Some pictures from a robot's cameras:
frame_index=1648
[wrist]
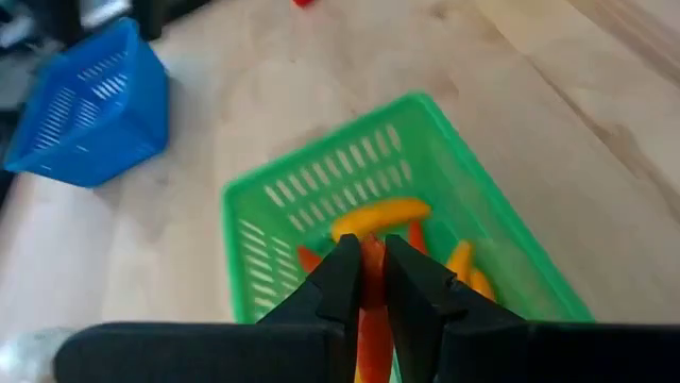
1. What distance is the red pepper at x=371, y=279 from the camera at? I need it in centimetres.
9.0 cm.
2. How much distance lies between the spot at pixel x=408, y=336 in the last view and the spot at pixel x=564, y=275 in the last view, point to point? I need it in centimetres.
11.4 cm.
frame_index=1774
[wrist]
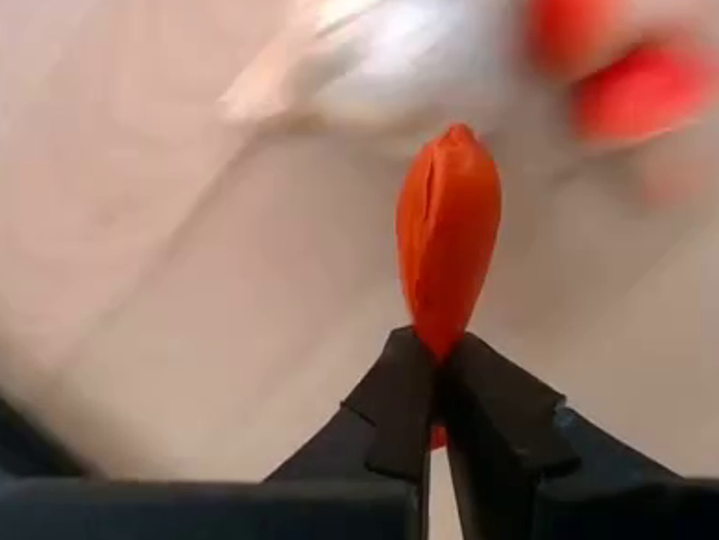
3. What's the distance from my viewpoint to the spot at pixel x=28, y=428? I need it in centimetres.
17.2 cm.
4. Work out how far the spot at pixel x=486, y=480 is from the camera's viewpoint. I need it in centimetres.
7.6 cm.
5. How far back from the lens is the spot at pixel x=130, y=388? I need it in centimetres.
16.7 cm.
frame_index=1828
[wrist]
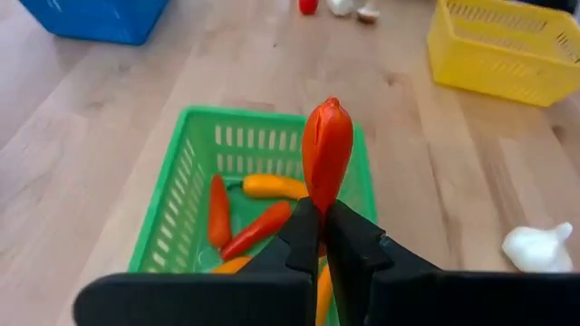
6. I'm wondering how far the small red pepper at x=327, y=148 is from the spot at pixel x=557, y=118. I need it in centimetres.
35.3 cm.
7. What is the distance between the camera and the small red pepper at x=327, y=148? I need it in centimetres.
8.6 cm.
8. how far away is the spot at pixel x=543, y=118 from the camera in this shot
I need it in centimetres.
30.5 cm.
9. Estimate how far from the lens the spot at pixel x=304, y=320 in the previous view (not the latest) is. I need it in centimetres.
15.5 cm.
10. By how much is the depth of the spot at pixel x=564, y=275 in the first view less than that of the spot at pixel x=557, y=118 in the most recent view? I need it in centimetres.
15.3 cm.
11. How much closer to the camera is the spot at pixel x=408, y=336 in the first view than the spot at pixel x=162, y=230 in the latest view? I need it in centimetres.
6.6 cm.
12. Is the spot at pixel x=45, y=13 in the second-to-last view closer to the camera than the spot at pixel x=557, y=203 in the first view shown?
Yes.
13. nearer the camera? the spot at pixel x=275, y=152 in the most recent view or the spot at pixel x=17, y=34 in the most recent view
The spot at pixel x=275, y=152 in the most recent view.
